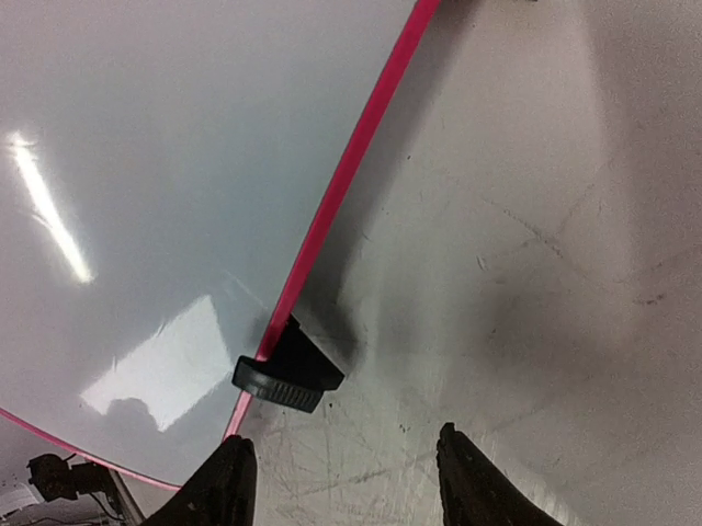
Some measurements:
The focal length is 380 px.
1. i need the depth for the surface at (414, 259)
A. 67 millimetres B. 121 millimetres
B. 121 millimetres
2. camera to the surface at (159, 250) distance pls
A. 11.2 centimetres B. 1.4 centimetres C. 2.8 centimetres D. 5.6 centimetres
A. 11.2 centimetres
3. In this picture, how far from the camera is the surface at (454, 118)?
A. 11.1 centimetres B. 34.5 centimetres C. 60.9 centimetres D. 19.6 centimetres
A. 11.1 centimetres
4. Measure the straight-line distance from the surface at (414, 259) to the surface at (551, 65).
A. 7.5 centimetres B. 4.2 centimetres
A. 7.5 centimetres
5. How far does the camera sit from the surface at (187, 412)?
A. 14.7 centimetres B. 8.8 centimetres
A. 14.7 centimetres
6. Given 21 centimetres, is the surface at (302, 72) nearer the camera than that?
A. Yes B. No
A. Yes
